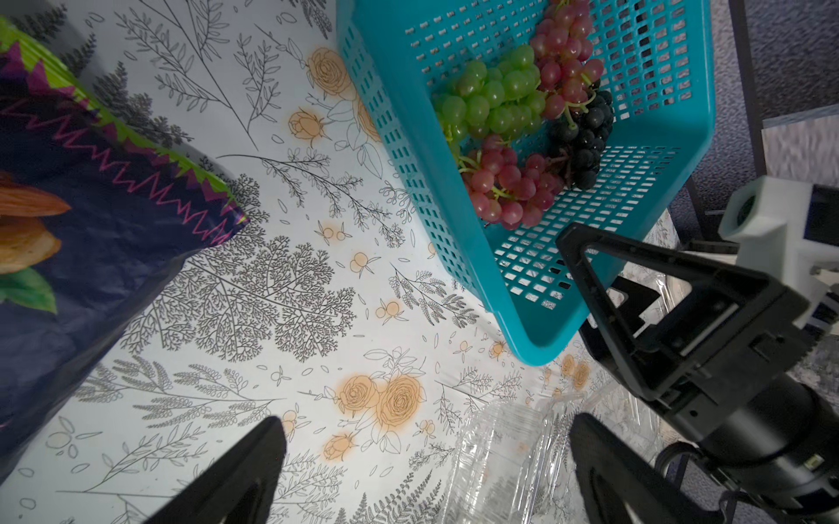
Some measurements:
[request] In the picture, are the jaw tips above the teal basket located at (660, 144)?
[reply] no
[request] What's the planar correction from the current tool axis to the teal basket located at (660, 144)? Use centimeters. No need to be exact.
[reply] 26 centimeters to the right, then 5 centimeters up
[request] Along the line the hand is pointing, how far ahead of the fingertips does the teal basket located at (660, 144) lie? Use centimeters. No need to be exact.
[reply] 28 centimeters
